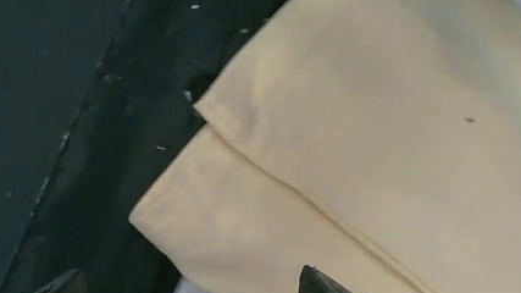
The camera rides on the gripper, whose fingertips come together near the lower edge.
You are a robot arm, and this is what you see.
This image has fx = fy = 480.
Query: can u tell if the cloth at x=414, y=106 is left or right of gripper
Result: right
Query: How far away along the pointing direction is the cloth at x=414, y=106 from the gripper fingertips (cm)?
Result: 11.2
